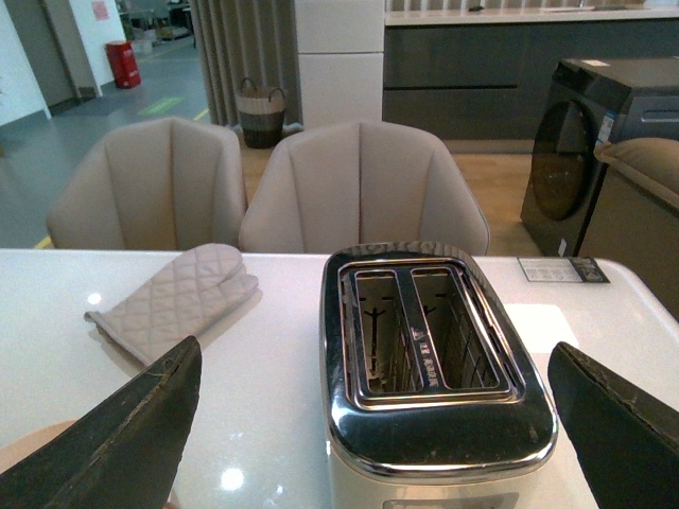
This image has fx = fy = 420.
the toaster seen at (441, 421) distance from fingertips = 19.1 cm
